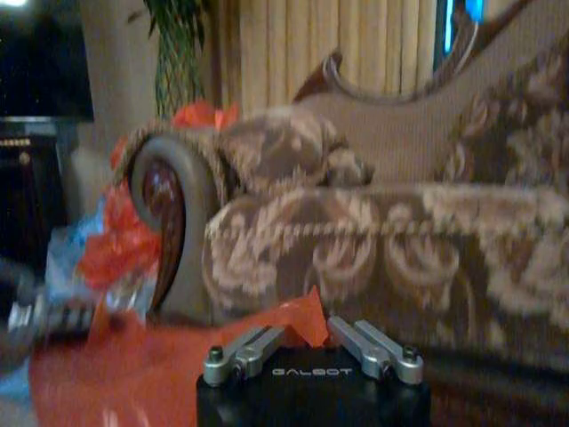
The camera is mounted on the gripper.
Need the farther of the surface at (x=148, y=258) and the surface at (x=555, y=310) from the camera.
Of the surface at (x=148, y=258) and the surface at (x=555, y=310), the more remote from the camera is the surface at (x=148, y=258).

Which is at less depth: the surface at (x=361, y=170) or the surface at (x=189, y=20)?
Of the surface at (x=361, y=170) and the surface at (x=189, y=20), the one in front from the camera's view is the surface at (x=361, y=170).

What's the z-distance of the surface at (x=460, y=223) from the camera?
In this image, the depth of the surface at (x=460, y=223) is roughly 0.541 meters.

Quick one: depth of the surface at (x=510, y=111)?
Seen from the camera, the surface at (x=510, y=111) lies at a depth of 0.988 meters.

Work out how far the surface at (x=275, y=181) is from the camera's viewpoint.
The surface at (x=275, y=181) lies at roughly 0.803 meters from the camera.

